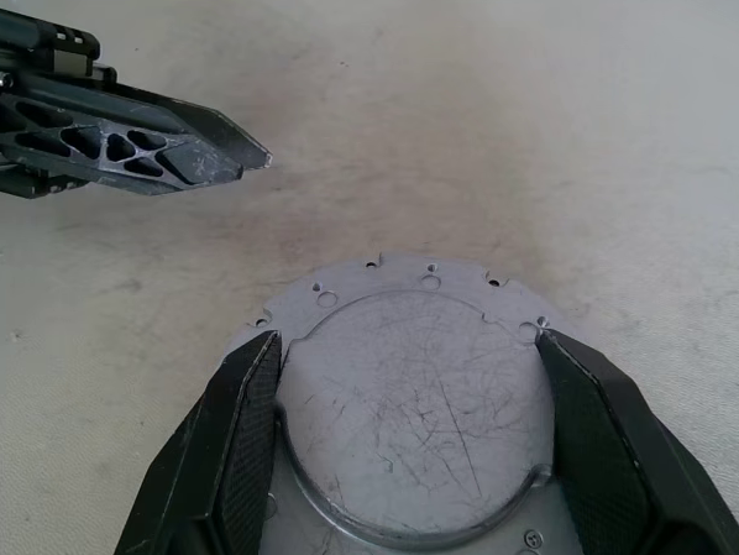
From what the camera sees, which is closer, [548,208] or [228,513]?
[228,513]

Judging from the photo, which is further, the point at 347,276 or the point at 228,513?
the point at 347,276

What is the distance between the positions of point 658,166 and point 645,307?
5.8 centimetres

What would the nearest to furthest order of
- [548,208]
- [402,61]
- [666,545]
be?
[666,545] → [548,208] → [402,61]

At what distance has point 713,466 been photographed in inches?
4.19

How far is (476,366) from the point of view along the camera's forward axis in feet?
0.330

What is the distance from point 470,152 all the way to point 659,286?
7.6 cm

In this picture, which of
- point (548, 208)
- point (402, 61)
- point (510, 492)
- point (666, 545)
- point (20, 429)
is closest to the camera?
point (666, 545)

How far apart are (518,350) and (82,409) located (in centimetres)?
10.7

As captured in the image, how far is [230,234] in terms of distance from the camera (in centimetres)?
15.7

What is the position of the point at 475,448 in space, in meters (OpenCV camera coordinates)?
(0.019, 0.031, 0.090)

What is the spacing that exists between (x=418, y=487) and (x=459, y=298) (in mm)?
43

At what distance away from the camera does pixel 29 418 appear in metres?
0.120

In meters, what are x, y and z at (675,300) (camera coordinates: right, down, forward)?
(0.081, 0.006, 0.129)

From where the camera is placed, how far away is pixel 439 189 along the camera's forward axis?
0.539 ft

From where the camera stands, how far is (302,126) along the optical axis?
0.193 m

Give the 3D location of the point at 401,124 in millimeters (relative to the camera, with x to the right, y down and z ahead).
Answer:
(12, -59, 187)

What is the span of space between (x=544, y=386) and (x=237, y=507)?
0.203ft

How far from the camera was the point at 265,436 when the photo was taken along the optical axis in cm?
8.8

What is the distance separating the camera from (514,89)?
7.61 inches

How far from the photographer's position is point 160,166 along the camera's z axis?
13.0 centimetres

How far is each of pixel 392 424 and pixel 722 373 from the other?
8.3cm

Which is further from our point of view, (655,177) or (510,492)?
(655,177)
